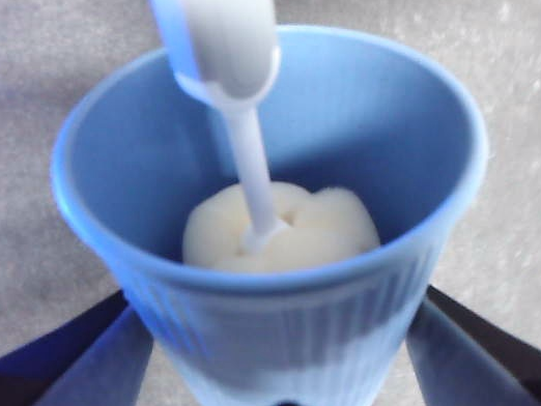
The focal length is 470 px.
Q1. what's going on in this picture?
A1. a pale plastic utensil is sticking into a soft-looking, cream-coloured mass inside a blue cup, which sits above a grey speckled surface with dark gripper fingers on either side.

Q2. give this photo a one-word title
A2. cup

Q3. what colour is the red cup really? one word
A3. blue

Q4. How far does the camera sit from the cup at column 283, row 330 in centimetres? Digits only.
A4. 6.7

